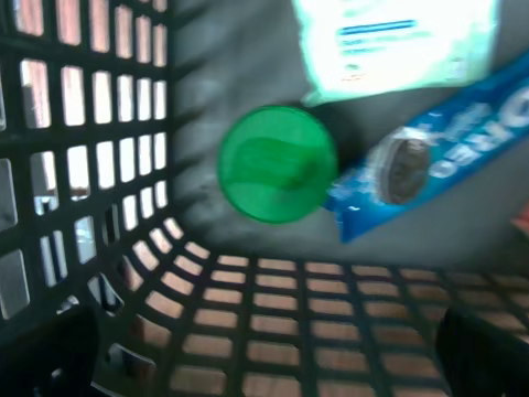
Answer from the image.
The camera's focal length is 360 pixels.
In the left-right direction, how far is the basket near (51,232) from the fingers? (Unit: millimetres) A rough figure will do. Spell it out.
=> Left by ninety-five millimetres.
